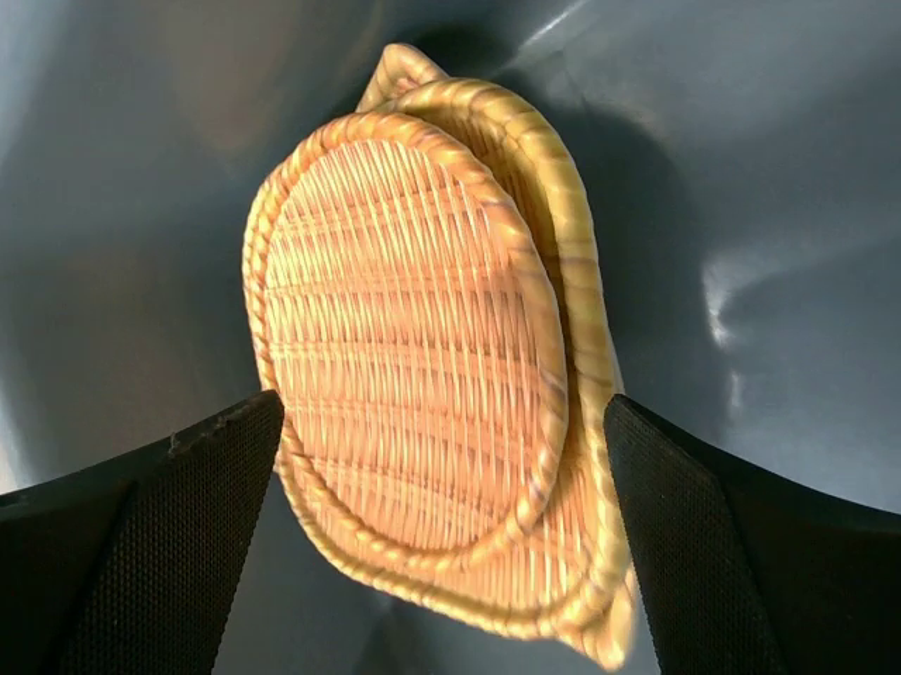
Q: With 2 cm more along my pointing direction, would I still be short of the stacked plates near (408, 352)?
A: yes
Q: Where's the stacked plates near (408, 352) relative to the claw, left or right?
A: Left, judging by the image.
